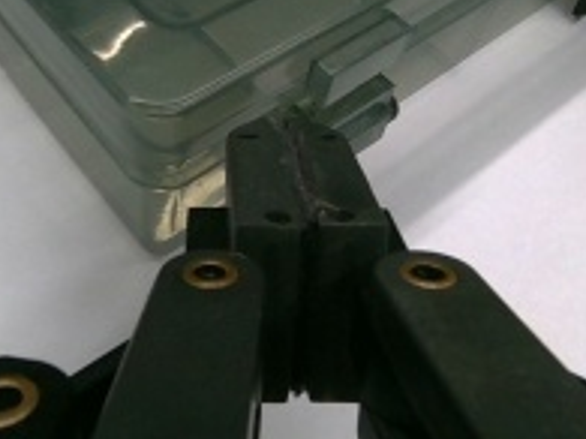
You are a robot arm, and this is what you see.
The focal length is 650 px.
Question: Depth check: is the point at [283, 67] in front of the point at [37, 88] from the camera's point of view? Write 1 for yes and 0 for no.
Answer: 1

Question: Tell me the distance between the point at [139, 275] and the point at [163, 317]. Tell me briefly.
Answer: 6.7 centimeters or so.

Question: The point at [58, 227] is how far from the camera? Tell me briefly.
Answer: It's roughly 13.1 centimeters from the lens.

Question: Please give distance of the point at [326, 106] from the point at [58, 227]. Tell me briefly.
Answer: Estimated: 6.1 centimeters.

